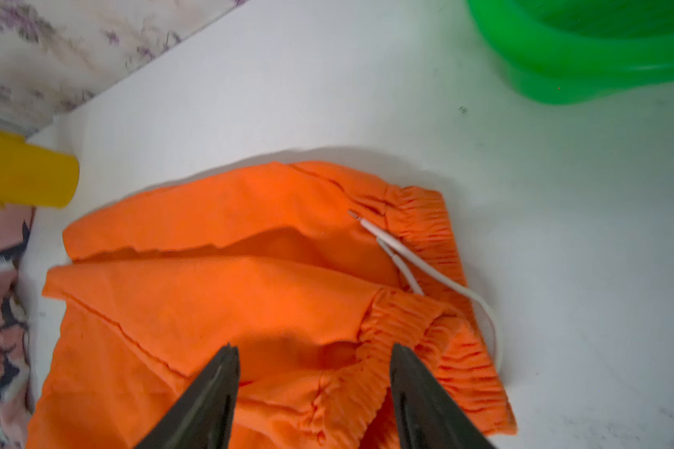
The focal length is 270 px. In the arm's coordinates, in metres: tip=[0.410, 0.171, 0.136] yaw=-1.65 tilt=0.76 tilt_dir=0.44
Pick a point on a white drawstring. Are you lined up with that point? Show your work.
White drawstring: pixel (388, 242)
Where the gripper would land if lowered vertically: (362, 320)
Offset right in the picture ~ 0.012 m
Offset up in the picture ~ 0.045 m
Picture right, in the arm's axes = (cos(yaw), sin(yaw)) = (cos(-1.65), sin(-1.65)) = (-0.079, -0.997)
Picture up, in the arm's axes = (-sin(yaw), cos(yaw)) = (0.997, -0.079)
Move = offset right * picture right + offset up * picture up = 0.012 * (-0.079, -0.997) + 0.045 * (0.997, -0.079) = (0.044, -0.016) m
Target = tip + move = (0.410, 0.171) + (0.044, -0.016) = (0.454, 0.155) m
Length of the move = sqrt(0.044**2 + (-0.016)**2) = 0.047 m
Lined up (within 0.02 m)? 0.047 >= 0.02, so no
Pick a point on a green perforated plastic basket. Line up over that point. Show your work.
Green perforated plastic basket: pixel (574, 20)
Where the gripper would land if lowered vertically: (362, 320)
Offset right in the picture ~ 0.140 m
Offset up in the picture ~ 0.186 m
Picture right, in the arm's axes = (cos(yaw), sin(yaw)) = (cos(-1.65), sin(-1.65)) = (-0.079, -0.997)
Picture up, in the arm's axes = (-sin(yaw), cos(yaw)) = (0.997, -0.079)
Move = offset right * picture right + offset up * picture up = 0.140 * (-0.079, -0.997) + 0.186 * (0.997, -0.079) = (0.174, -0.154) m
Target = tip + move = (0.410, 0.171) + (0.174, -0.154) = (0.584, 0.017) m
Length of the move = sqrt(0.174**2 + (-0.154)**2) = 0.232 m
Lined up to begin with (within 0.02 m)? 0.232 >= 0.02, so no
